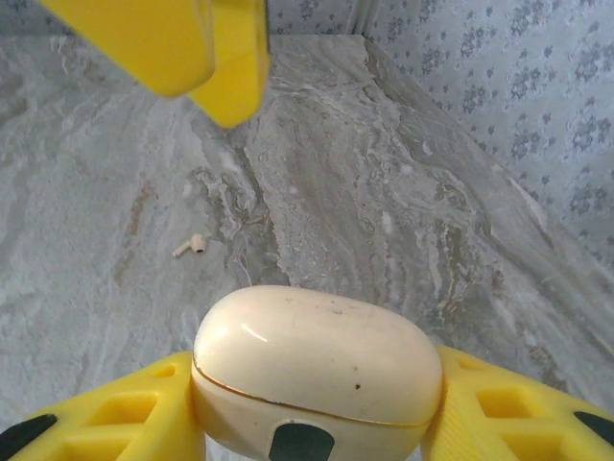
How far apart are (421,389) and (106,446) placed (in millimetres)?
55

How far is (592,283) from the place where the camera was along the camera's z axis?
45.0cm

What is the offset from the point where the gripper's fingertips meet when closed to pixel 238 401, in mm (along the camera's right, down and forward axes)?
(-15, -3, -22)

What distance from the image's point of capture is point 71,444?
0.058 meters

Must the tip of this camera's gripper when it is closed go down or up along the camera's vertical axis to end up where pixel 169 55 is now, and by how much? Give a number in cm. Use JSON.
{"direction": "up", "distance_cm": 7.6}

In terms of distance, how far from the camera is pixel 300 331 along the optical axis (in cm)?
7.1

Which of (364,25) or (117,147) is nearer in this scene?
(117,147)

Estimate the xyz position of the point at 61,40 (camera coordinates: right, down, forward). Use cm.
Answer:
(-34.0, -26.0, 51.0)

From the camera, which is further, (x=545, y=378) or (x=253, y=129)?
(x=253, y=129)

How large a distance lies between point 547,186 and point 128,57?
542mm

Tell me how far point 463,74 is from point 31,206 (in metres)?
0.588

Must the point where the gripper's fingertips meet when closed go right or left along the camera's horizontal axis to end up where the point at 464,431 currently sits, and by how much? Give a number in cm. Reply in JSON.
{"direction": "right", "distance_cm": 2.4}

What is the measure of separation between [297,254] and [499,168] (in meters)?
0.369

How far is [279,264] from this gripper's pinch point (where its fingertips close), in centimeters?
27.2

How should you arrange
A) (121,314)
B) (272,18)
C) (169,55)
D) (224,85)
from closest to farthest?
(169,55) < (224,85) < (121,314) < (272,18)

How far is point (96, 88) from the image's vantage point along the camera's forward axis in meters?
0.463

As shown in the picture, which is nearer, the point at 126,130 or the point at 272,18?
the point at 126,130

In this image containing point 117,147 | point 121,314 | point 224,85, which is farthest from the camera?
point 117,147

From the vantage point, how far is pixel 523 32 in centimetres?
47.7

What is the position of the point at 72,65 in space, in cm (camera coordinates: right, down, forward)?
(-30.6, -21.3, 48.1)

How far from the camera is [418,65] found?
0.664 metres

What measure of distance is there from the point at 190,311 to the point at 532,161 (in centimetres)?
47.1

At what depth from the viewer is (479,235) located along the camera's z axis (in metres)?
0.456

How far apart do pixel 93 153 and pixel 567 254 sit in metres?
0.575

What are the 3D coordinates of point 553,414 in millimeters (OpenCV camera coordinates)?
(41, 31, 62)

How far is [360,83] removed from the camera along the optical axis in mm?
627

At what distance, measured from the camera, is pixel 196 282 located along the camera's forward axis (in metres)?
0.331
